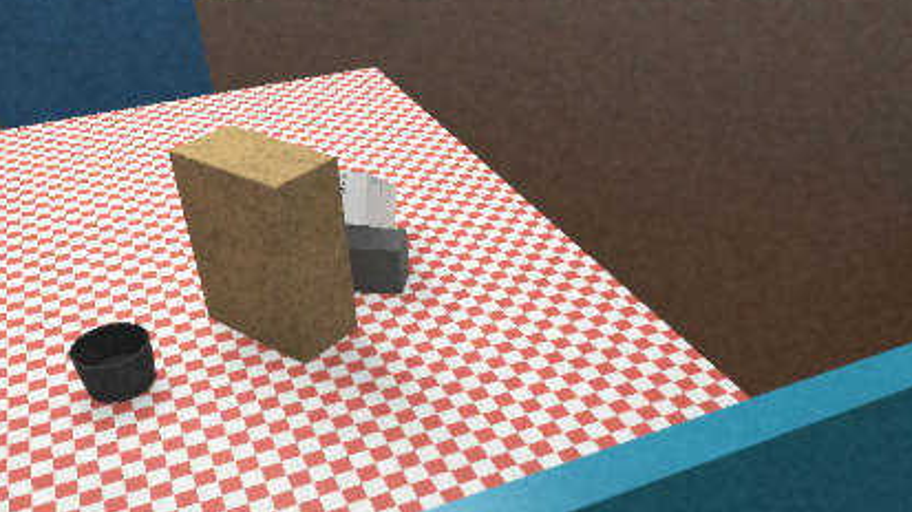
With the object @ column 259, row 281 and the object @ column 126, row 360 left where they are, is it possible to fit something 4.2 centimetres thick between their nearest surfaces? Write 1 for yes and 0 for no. 1
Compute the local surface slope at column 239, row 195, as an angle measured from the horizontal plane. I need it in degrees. 90°.
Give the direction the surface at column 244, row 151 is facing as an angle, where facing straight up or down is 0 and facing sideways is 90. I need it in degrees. 0°.
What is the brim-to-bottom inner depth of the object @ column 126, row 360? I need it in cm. 2.7 centimetres.
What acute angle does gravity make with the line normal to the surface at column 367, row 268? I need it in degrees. 90°.
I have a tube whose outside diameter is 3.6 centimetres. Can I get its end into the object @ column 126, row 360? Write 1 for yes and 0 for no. 1
